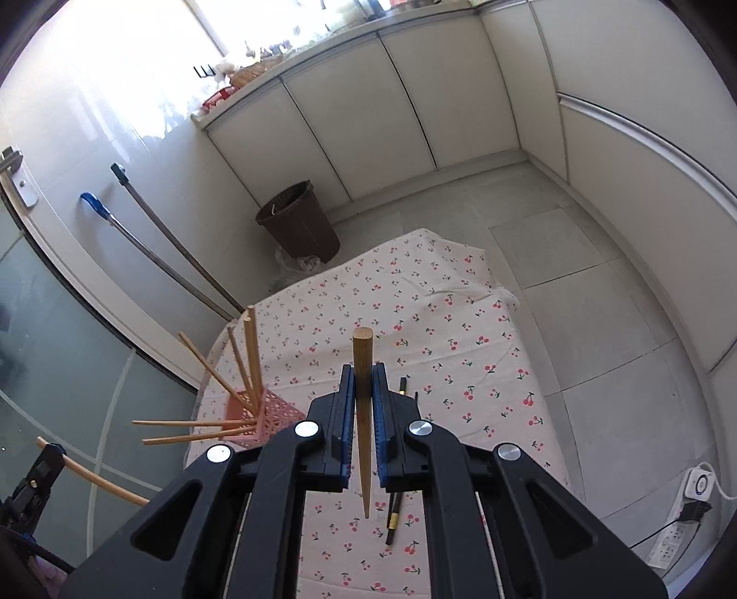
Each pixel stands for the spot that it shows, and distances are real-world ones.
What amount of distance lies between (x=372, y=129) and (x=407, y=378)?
972mm

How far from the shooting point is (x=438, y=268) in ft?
1.498

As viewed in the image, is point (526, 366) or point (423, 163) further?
point (423, 163)

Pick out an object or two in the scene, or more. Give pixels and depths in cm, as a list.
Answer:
- cherry-print tabletop (461, 332): 37.5 cm
- light chopstick (363, 415): 12.1 cm

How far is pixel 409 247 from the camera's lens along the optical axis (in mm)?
530

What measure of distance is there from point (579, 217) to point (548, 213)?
4.53 inches

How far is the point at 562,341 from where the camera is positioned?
52.4cm

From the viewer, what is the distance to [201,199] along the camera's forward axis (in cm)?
86.3

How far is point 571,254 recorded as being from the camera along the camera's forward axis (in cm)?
64.3

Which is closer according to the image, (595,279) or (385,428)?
(385,428)

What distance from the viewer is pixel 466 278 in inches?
17.10

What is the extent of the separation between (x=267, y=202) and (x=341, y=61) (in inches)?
25.64

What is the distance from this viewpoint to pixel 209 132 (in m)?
0.911

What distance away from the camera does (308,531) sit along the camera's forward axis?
0.888ft

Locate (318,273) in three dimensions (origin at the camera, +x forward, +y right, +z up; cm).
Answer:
(104.4, -16.9, 11.7)

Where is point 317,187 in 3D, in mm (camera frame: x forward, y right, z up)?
(1146, -201, 504)

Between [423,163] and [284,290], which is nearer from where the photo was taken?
[284,290]

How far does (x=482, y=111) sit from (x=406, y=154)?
1.235 ft
